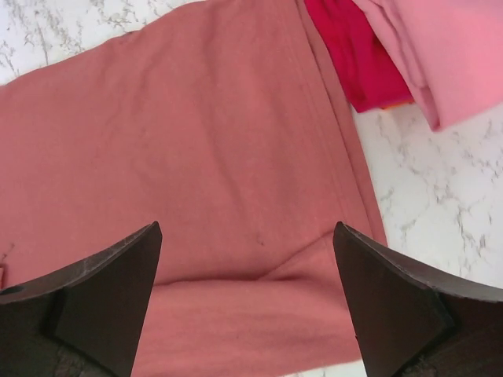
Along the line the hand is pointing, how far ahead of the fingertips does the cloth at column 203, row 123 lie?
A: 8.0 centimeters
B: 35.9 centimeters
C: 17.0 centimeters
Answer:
C: 17.0 centimeters
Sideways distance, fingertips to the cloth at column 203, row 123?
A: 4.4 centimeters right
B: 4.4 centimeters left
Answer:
B: 4.4 centimeters left
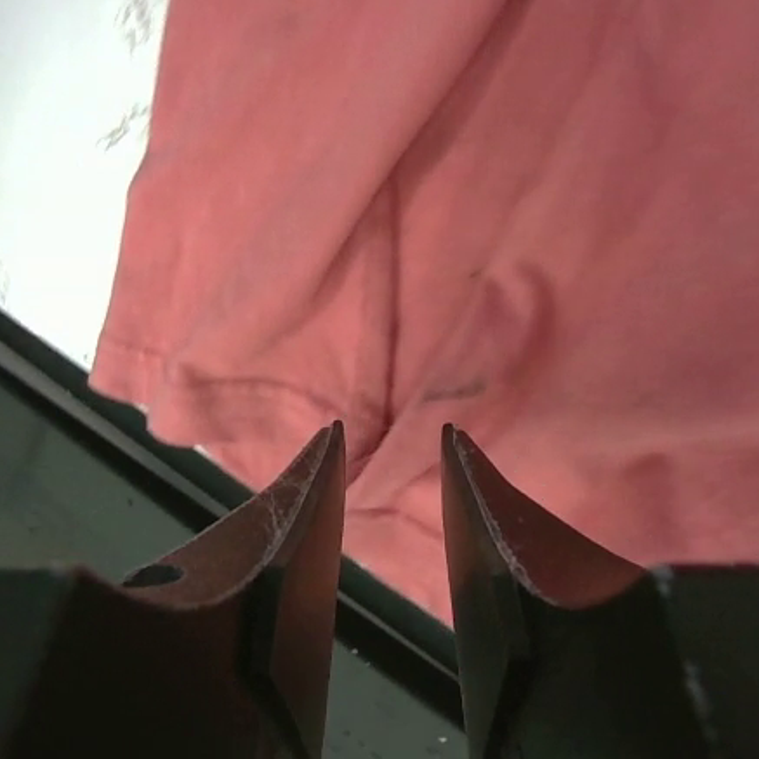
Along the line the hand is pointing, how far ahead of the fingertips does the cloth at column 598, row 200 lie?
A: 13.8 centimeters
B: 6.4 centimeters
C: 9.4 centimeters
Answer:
B: 6.4 centimeters
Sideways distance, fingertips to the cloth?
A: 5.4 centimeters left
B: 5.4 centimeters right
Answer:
B: 5.4 centimeters right
